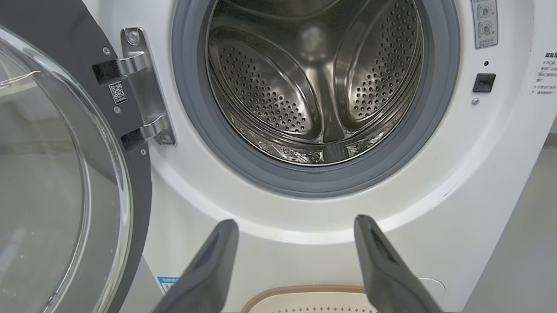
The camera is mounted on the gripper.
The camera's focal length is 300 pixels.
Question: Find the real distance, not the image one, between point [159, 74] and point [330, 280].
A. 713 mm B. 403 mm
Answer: B

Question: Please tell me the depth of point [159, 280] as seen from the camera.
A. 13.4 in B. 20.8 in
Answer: B

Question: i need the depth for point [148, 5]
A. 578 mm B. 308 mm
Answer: B

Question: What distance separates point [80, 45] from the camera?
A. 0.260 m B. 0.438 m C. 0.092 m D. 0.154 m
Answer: A

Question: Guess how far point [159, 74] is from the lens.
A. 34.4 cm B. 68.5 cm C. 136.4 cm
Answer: A

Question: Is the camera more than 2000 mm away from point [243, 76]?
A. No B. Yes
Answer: A

